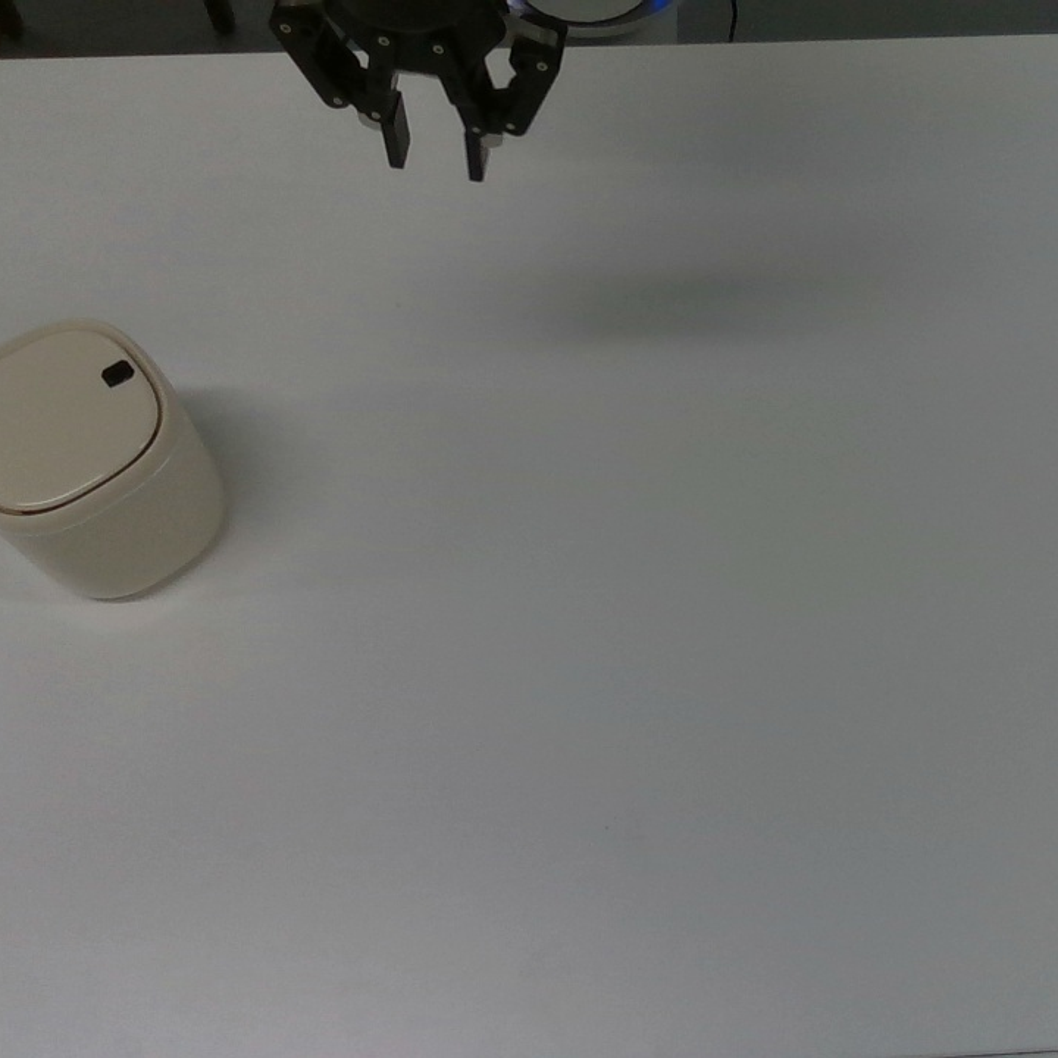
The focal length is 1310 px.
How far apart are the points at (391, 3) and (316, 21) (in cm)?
7.8
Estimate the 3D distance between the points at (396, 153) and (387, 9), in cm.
13.3
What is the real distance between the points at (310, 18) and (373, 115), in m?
0.056
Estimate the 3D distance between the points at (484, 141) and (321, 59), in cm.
8.8
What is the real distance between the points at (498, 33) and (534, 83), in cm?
3.0
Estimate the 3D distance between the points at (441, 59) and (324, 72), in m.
0.068
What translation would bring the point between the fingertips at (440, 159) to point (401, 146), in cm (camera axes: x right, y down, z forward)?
-1.9, -0.5, -0.5
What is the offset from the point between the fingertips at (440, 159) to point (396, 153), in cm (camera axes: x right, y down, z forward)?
-2.0, 0.1, -1.4
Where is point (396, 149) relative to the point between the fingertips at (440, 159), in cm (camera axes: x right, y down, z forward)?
-1.9, 0.0, -1.9
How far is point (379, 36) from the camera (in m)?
0.596
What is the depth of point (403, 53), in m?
0.616
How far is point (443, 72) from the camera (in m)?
0.616
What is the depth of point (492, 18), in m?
0.593
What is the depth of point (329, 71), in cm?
63.3
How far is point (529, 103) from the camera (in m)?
0.635
